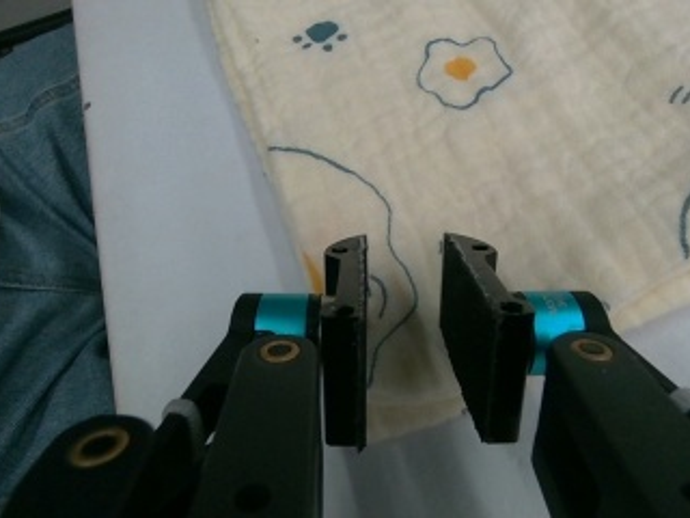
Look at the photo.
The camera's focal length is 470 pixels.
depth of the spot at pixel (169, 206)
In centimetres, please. 14.2 centimetres
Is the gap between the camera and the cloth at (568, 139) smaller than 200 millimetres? yes
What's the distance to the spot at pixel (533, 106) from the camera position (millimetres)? 133 millimetres
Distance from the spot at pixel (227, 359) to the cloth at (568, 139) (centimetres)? 10.6 centimetres
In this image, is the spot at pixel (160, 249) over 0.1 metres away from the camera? yes
